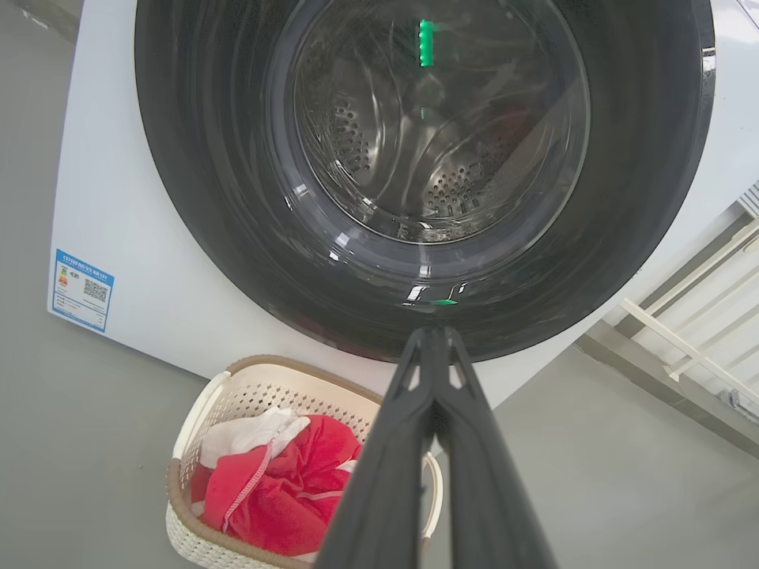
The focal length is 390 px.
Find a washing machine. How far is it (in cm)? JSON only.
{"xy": [361, 171], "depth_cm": 41.1}
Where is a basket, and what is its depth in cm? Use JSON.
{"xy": [266, 382], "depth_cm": 48.7}
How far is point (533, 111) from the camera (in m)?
0.351
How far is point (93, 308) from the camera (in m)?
0.469
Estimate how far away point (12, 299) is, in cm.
47.2
